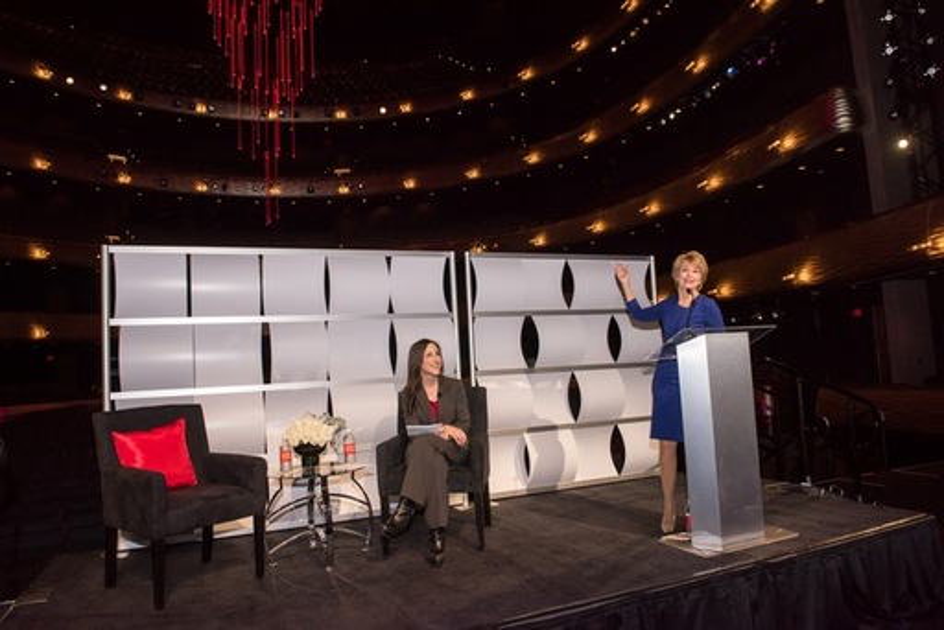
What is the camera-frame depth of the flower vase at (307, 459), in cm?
347.9
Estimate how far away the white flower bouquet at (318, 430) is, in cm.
342.4
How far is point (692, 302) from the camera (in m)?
3.516
